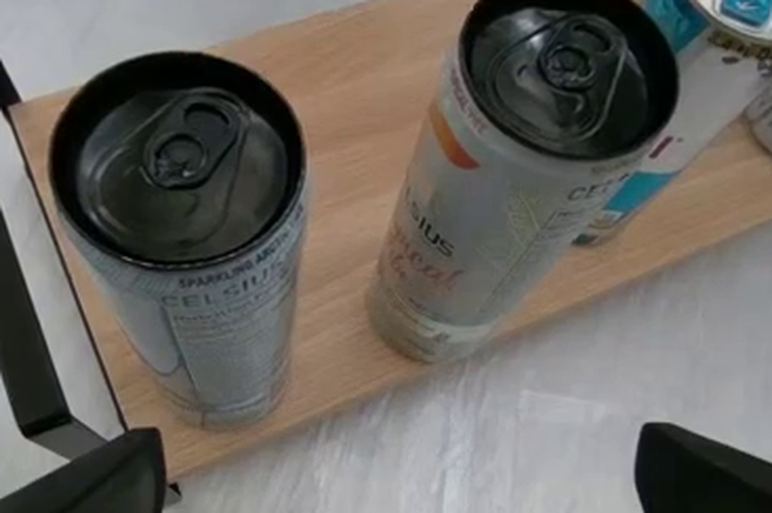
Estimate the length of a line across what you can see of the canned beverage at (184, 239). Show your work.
Physical size ≈ 4.9 cm
Opposite edges: (72, 239), (301, 239)
Size in pixels = 301 − 72 = 229 px
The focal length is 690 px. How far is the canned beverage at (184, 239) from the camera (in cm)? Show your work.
Depth = focal length × physical size ÷ size in pixels = 690 × 4.9 ÷ 229 = 14.8 cm
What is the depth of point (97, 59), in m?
0.391
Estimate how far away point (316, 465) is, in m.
0.327
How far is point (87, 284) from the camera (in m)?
0.298
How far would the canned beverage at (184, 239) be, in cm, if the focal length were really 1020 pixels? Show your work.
Depth = focal length × physical size ÷ size in pixels = 1020 × 4.9 ÷ 229 = 21.8 cm
